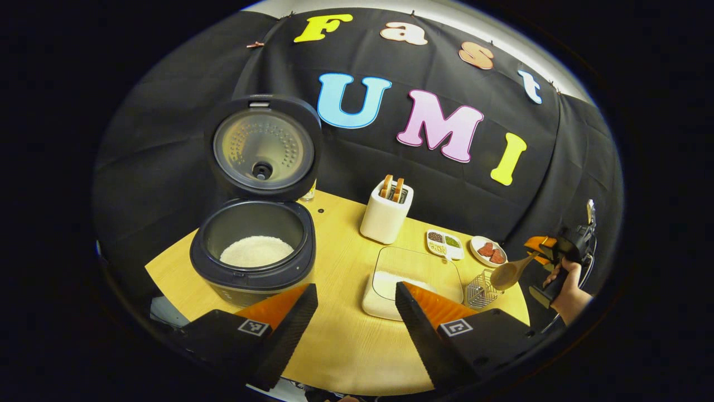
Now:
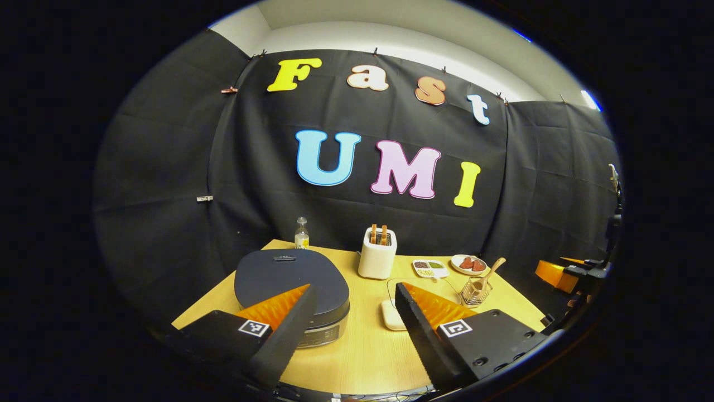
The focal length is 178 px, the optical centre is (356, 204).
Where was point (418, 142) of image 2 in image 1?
[458, 99]
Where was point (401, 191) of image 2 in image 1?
[432, 146]
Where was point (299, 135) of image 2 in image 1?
[323, 77]
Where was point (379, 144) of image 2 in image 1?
[412, 92]
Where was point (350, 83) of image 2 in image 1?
[383, 35]
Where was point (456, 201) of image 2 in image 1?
[493, 174]
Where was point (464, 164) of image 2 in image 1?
[509, 135]
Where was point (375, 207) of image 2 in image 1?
[398, 160]
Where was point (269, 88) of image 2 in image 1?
[295, 39]
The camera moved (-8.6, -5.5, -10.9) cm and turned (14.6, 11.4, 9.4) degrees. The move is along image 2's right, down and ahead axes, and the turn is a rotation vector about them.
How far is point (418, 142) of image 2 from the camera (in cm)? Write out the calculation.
Same point in image 1: (458, 99)
Lens distortion: too large to triangulate
Estimated depth ≈ 89.1 cm
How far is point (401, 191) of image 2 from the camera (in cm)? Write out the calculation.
Same point in image 1: (432, 146)
Lens distortion: too large to triangulate
Estimated depth ≈ 91.4 cm
